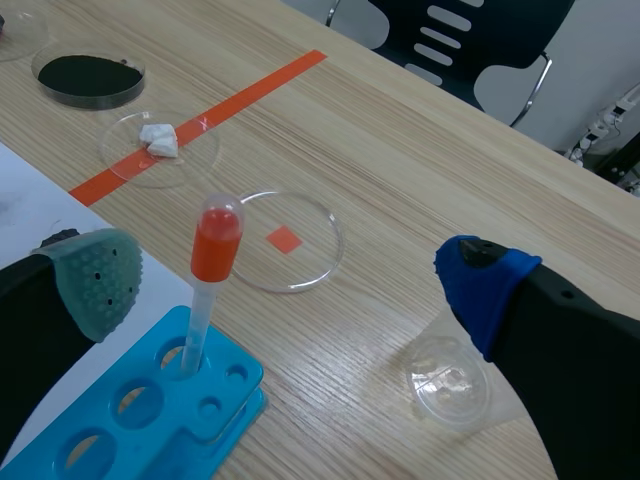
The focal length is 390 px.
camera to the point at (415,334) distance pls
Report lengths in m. 0.273 meters.
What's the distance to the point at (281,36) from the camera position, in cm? 46.5 centimeters.
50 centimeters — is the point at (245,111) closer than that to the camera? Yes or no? Yes.
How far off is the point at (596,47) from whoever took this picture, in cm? 123.7 centimeters.
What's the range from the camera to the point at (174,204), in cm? 29.1 centimeters.
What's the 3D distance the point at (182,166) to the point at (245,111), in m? 0.093 meters.
